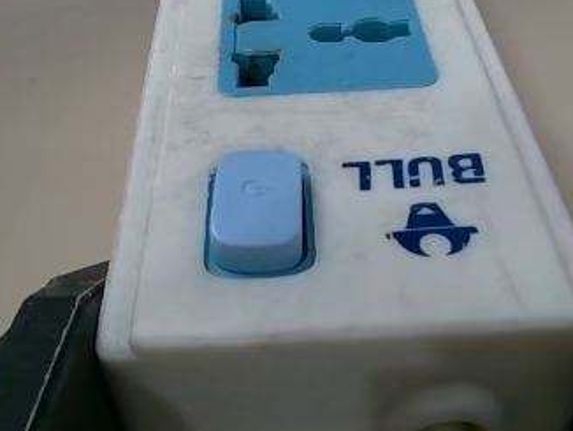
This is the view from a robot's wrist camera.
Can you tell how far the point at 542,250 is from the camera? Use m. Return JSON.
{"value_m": 0.075}
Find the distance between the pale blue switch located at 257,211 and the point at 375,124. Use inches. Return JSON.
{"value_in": 0.9}
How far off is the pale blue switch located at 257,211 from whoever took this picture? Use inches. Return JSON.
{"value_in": 3.0}
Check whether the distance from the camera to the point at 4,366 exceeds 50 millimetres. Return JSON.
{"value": true}
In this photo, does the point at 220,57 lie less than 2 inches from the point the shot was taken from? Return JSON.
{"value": false}
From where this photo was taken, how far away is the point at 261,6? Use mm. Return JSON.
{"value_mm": 116}
